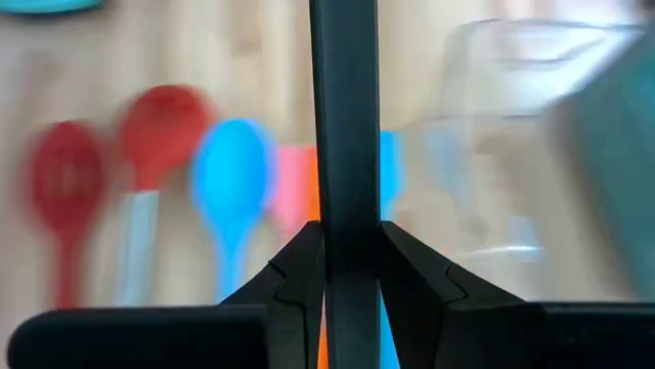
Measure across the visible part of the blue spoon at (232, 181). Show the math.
True size ≈ 11.3 cm
Edge pixels: (217, 263), (244, 119)
Size in pixels = √((244 - 217)² + (263 - 119)²) = 147 px
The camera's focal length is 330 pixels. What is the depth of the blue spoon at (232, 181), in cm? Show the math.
Depth = focal length · true size / size in pixels = 330 · 11.3 / 147 = 25.4 cm
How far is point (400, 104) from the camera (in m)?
0.311
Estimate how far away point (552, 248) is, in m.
0.284
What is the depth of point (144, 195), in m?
0.259
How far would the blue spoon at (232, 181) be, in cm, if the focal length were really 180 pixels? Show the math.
Depth = focal length · true size / size in pixels = 180 · 11.3 / 147 = 13.8 cm
